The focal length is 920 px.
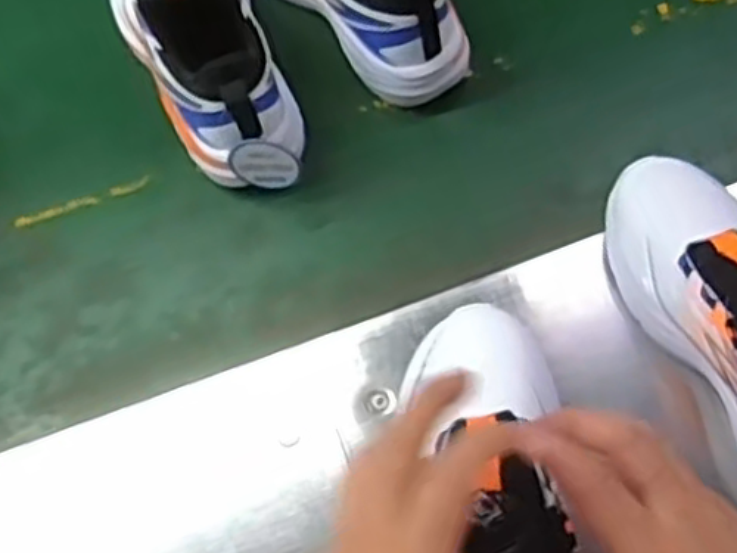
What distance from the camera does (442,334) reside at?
54.0 centimetres

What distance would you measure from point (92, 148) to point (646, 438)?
1.613ft

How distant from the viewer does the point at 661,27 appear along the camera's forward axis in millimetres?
694

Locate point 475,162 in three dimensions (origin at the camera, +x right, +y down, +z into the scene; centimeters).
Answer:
(8.1, -8.2, 67.8)

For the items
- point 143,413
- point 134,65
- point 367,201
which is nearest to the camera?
point 143,413

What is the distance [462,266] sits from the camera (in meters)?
0.635

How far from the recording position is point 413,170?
0.683 m

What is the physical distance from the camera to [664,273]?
1.713ft

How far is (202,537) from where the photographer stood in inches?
21.58

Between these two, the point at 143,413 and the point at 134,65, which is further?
the point at 134,65

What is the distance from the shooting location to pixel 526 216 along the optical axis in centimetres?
64.6

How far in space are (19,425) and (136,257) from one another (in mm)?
136

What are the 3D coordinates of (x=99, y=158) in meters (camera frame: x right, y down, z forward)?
(-0.193, -0.084, 0.726)

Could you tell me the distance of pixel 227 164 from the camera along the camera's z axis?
65.8 centimetres

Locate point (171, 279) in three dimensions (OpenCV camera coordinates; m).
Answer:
(-0.133, 0.004, 0.672)

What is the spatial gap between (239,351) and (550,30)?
34.3cm

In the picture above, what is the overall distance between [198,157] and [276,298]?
0.386 ft

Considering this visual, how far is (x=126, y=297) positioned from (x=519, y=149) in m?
0.298

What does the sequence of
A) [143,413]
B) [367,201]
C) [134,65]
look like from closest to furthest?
[143,413] → [367,201] → [134,65]

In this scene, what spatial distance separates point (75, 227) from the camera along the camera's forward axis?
0.703 metres

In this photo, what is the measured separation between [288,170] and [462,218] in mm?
124
